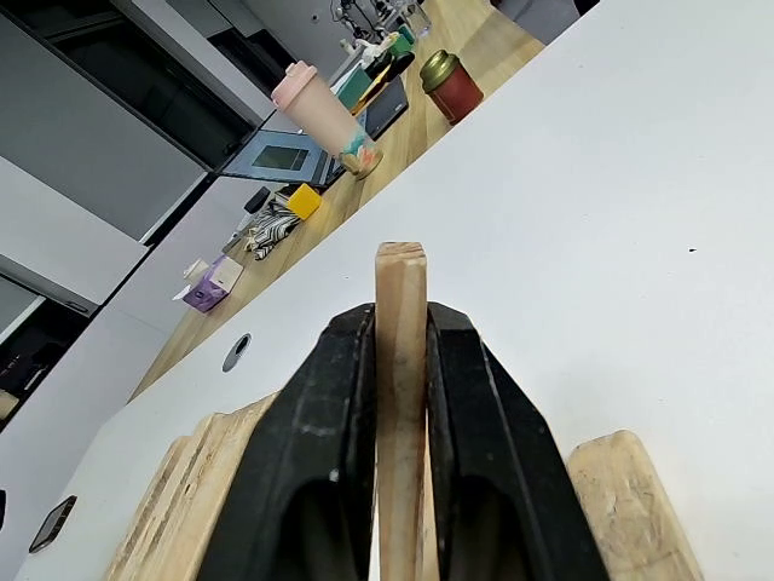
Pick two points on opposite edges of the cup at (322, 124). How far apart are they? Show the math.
Real span ≈ 6.9 cm
Edge pixels: (312, 136), (342, 105)
Span in pixels = sqrt((342 - 312)^2 + (136 - 105)^2) = 43 px
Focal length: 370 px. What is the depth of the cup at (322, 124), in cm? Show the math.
Depth = focal length * real span / span in pixels = 370 * 6.9 / 43 = 59.4 cm
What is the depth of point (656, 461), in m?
0.120
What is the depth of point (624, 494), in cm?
11.1
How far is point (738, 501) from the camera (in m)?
0.102
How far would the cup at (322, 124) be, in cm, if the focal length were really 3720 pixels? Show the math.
Depth = focal length * real span / span in pixels = 3720 * 6.9 / 43 = 596.9 cm
